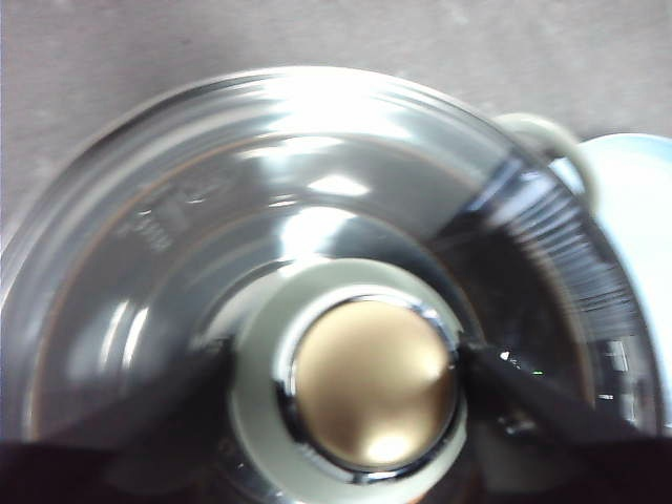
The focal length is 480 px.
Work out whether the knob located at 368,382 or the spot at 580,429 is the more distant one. knob located at 368,382
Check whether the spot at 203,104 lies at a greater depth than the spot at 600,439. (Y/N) Y.
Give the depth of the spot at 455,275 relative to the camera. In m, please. 0.220
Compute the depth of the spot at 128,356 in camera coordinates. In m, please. 0.188
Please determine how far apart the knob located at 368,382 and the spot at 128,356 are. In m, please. 0.116
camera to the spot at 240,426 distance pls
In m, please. 0.121
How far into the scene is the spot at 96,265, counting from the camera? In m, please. 0.177
